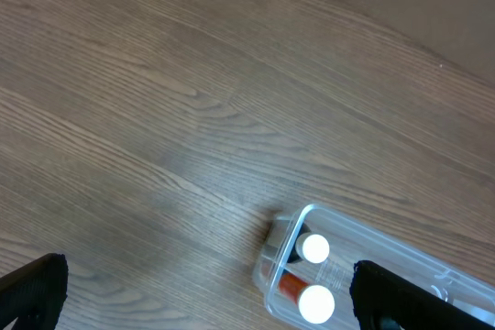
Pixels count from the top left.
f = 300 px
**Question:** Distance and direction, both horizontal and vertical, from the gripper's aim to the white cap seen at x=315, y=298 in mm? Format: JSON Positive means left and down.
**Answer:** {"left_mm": -101, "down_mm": 162}

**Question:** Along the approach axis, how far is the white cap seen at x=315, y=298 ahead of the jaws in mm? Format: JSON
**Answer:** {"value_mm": 125}

